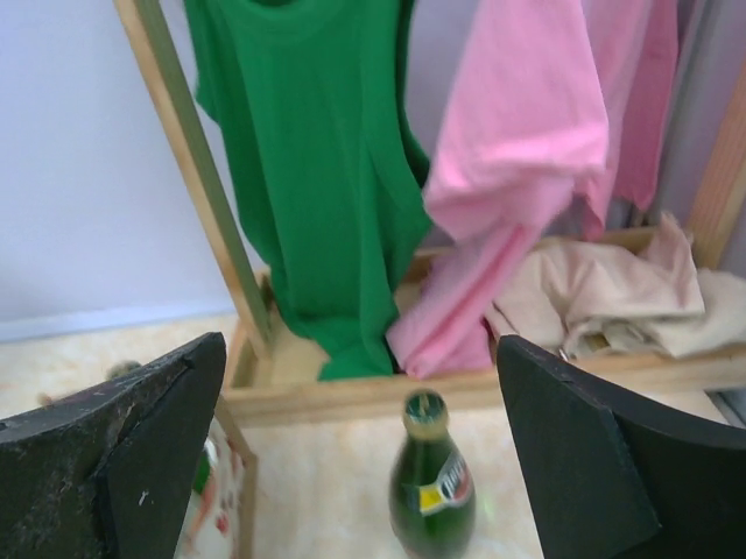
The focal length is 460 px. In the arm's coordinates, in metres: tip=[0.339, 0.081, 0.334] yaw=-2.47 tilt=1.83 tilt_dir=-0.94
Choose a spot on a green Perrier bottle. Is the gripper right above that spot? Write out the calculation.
Green Perrier bottle: at (431, 489)
Where the gripper would land: below the image
Error right in the image ≈ 0.020 m
Error up in the image ≈ 0.058 m
Image right, in the arm's axes = (cos(yaw), sin(yaw)) = (cos(-2.47), sin(-2.47)) = (-0.783, -0.622)
Image up, in the arm's axes = (-sin(yaw), cos(yaw)) = (0.622, -0.783)
Move = error right × image right + error up × image up = 0.020 × (-0.783, -0.622) + 0.058 × (0.622, -0.783) = (0.020, -0.058) m
New position = tip + move = (0.339, 0.081) + (0.020, -0.058) = (0.359, 0.023) m
Distance to move = √(0.020² + (-0.058)²) = 0.061 m
Lined up (within 0.02 m)? 0.061 ≥ 0.02, so no
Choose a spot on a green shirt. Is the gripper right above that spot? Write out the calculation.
Green shirt: at (301, 87)
Where the gripper would land: below the image
Error right in the image ≈ -0.043 m
Error up in the image ≈ 0.245 m
Image right, in the arm's axes = (cos(yaw), sin(yaw)) = (cos(-2.47), sin(-2.47)) = (-0.783, -0.622)
Image up, in the arm's axes = (-sin(yaw), cos(yaw)) = (0.622, -0.783)
Move = error right × image right + error up × image up = -0.043 × (-0.783, -0.622) + 0.245 × (0.622, -0.783) = (0.186, -0.165) m
New position = tip + move = (0.339, 0.081) + (0.186, -0.165) = (0.525, -0.084) m
Distance to move = √(0.186² + (-0.165)²) = 0.249 m
Lined up (within 0.02 m)? 0.249 ≥ 0.02, so no
